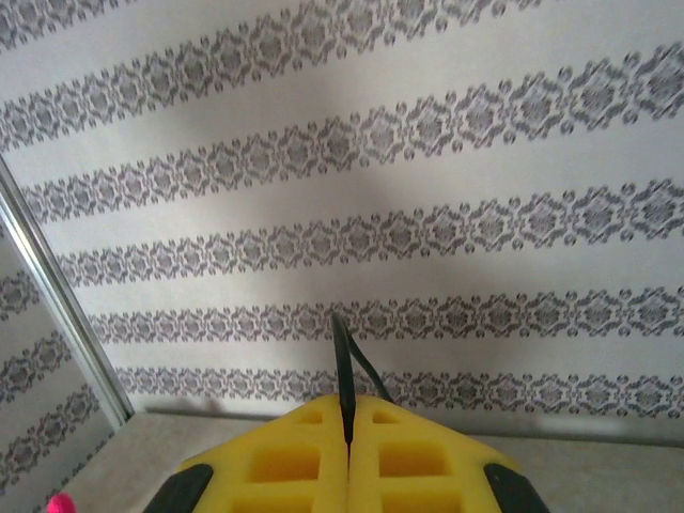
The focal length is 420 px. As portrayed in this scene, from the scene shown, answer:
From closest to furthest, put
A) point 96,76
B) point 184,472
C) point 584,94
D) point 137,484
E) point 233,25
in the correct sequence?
point 184,472
point 584,94
point 233,25
point 96,76
point 137,484

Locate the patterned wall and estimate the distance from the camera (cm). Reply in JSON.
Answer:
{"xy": [428, 160], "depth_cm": 52.3}

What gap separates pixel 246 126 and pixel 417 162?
0.24 m

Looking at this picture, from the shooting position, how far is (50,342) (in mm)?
814

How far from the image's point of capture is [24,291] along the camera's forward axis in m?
0.77

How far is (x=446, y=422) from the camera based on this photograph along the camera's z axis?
687 mm

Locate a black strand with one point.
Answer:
(344, 358)

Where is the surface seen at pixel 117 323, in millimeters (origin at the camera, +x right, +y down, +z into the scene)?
(-450, 124, 834)

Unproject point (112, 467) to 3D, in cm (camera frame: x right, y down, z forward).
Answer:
(-42.6, 38.3, 77.2)

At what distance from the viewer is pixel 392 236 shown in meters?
0.58

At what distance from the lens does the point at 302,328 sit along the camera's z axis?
69.9cm

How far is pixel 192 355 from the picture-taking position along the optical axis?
810 mm

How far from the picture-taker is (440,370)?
650 mm

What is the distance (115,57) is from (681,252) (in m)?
0.77

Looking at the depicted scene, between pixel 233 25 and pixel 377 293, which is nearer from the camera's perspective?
pixel 233 25

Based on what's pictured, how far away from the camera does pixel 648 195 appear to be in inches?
18.22

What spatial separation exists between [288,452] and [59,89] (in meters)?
0.77

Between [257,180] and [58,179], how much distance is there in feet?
1.25

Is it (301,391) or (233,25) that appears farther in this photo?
(301,391)
